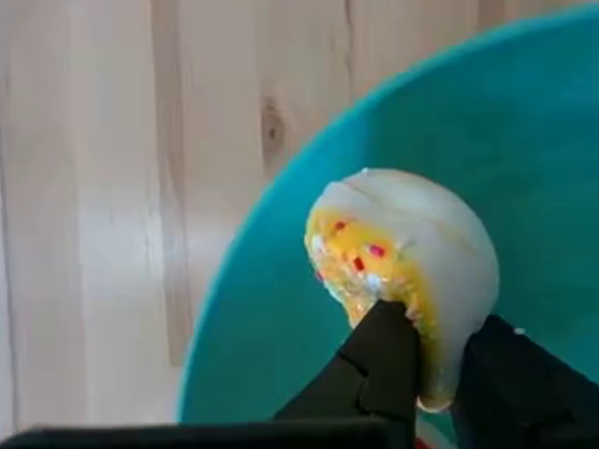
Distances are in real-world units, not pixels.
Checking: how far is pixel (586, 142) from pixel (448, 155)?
Roughly 28 millimetres.

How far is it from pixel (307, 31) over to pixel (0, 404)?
I'd say 200 millimetres.

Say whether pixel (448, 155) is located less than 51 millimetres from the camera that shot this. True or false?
false

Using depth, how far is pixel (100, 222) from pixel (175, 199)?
39 millimetres

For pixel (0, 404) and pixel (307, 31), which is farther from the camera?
Pixel (0, 404), I'd say.

